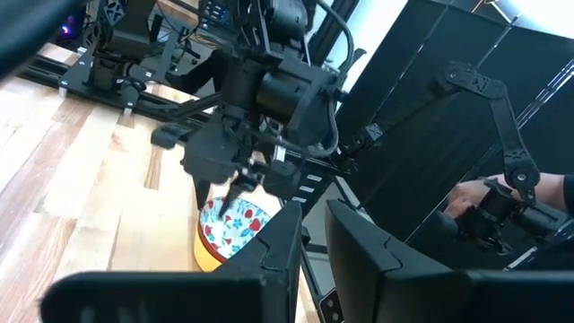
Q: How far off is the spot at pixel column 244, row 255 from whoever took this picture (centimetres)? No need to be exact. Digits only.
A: 6
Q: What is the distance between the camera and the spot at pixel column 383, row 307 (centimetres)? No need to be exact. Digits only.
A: 6
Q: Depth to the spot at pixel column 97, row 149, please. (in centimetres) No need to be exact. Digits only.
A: 46
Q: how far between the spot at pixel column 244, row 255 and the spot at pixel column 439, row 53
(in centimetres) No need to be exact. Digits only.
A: 272
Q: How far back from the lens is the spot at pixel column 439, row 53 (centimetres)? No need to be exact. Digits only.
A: 232
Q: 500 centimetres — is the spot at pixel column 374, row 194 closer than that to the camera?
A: yep
